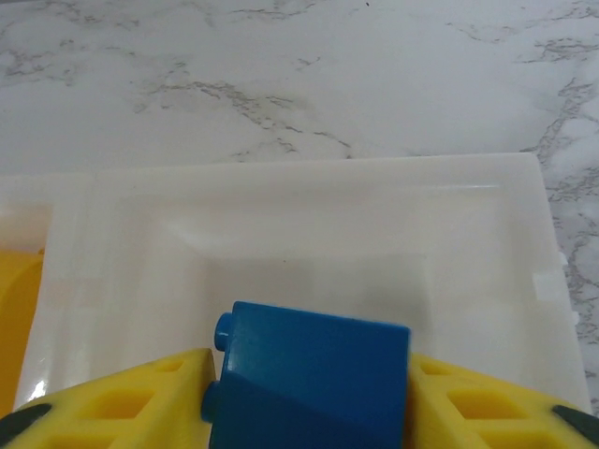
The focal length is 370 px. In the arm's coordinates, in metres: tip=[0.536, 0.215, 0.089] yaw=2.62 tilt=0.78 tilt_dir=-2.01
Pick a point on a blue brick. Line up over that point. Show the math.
Blue brick: at (314, 366)
Going straight down, the gripper lands at: (301, 369)
Gap right in the image ≈ 0.004 m
Gap up in the image ≈ 0.001 m
Image right, in the arm's axes = (cos(yaw), sin(yaw)) = (cos(2.62), sin(2.62)) = (-0.867, 0.498)
Image up, in the arm's axes = (-sin(yaw), cos(yaw)) = (-0.498, -0.867)
Move = gap right * image right + gap up * image up = 0.004 * (-0.867, 0.498) + 0.001 * (-0.498, -0.867) = (-0.004, 0.001) m
Target = tip + move = (0.536, 0.215) + (-0.004, 0.001) = (0.532, 0.216) m
Length of the move = sqrt((-0.004)^2 + 0.001^2) = 0.004 m
Lined up before moving (within 0.02 m)? 0.004 < 0.02, so yes
